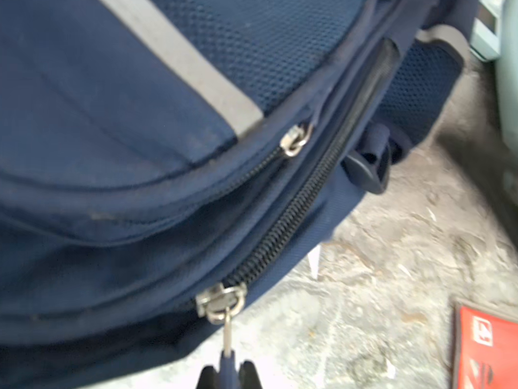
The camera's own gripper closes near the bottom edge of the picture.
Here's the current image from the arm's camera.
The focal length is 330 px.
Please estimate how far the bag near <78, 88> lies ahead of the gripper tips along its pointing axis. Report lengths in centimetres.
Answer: 1.2 cm.
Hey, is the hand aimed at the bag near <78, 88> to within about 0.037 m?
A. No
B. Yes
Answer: A
